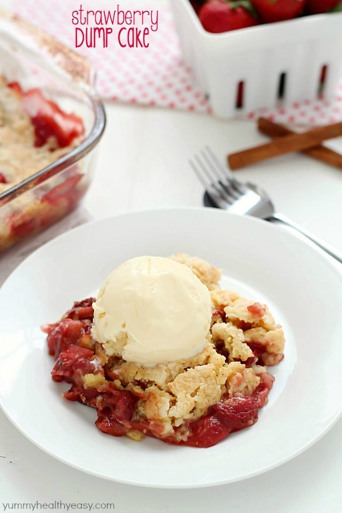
### Would you mind estimating how wide the scoop of vanilla ice cream is?
A: 83 millimeters
B: 122 millimeters
C: 57 millimeters
D: 177 millimeters
C

### which of the scoop of vanilla ice cream and the fork tine near (220, 175) does the camera see from farther away
A: the scoop of vanilla ice cream
B: the fork tine
B

